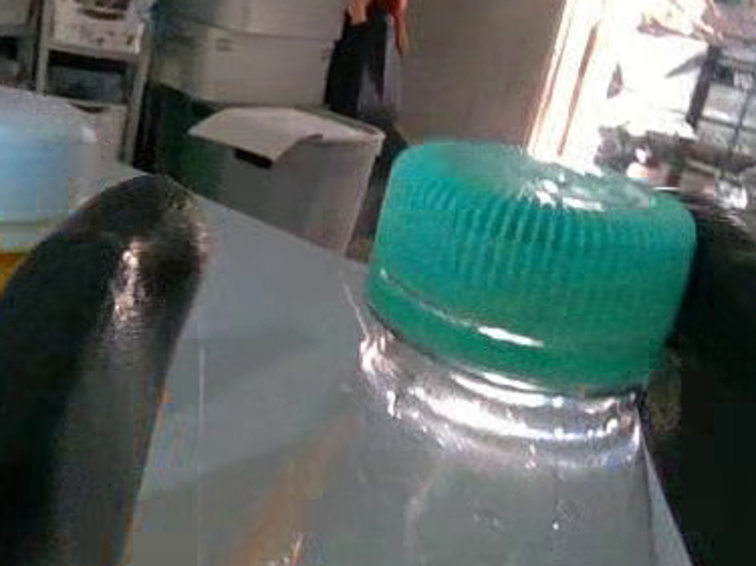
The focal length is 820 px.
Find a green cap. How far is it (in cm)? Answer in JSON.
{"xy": [521, 266], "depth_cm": 7.5}
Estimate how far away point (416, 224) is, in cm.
8.2
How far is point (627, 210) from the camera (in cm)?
7.7
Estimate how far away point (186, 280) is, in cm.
8.6
